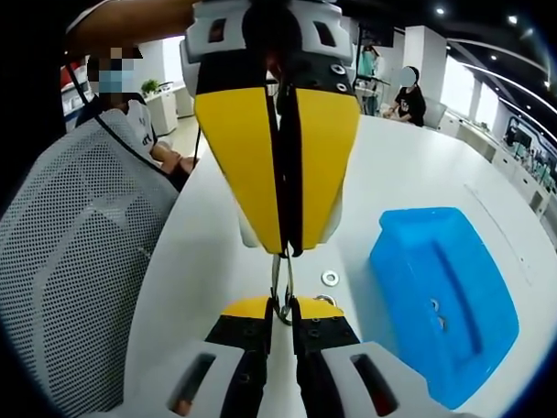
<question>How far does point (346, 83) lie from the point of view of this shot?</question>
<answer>Approximately 5.3cm.</answer>
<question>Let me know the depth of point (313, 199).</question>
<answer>Estimated at 5.5cm.</answer>
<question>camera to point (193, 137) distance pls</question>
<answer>Somewhere near 243.1cm.</answer>
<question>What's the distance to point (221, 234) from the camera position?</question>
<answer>Looks like 19.4cm.</answer>
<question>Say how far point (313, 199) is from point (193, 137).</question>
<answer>About 284.9cm, straight-line.</answer>
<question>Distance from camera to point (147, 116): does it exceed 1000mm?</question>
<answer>no</answer>
